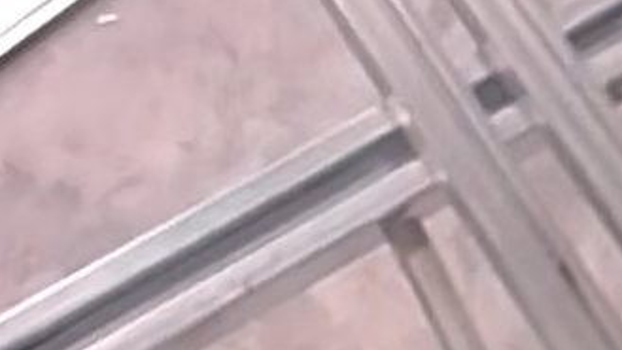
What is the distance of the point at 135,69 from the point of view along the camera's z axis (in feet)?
5.477

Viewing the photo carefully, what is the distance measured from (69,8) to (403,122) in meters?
0.981

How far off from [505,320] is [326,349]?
9.00 inches

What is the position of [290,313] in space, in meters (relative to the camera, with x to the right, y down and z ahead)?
(-0.024, 0.163, 1.607)

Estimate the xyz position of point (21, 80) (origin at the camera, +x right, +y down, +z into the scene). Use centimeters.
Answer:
(-35.8, -11.8, 166.7)

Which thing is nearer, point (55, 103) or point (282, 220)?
point (282, 220)

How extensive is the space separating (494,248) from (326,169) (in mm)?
107

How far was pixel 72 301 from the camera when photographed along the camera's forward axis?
740mm

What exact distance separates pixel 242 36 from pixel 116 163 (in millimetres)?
232

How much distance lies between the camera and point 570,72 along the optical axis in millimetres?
829

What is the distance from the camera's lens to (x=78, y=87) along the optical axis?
1672 mm

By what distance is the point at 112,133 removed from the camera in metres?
1.652

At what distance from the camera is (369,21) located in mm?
827

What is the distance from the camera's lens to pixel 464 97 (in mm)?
823

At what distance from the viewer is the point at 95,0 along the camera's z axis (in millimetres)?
1713

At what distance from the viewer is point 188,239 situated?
76.3 centimetres

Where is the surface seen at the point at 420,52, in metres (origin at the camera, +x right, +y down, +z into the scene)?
(0.065, -0.073, 0.827)

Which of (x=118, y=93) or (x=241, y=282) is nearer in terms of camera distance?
(x=241, y=282)

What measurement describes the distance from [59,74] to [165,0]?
0.166 m

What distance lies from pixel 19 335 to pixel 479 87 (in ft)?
1.014

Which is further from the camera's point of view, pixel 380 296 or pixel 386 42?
pixel 380 296
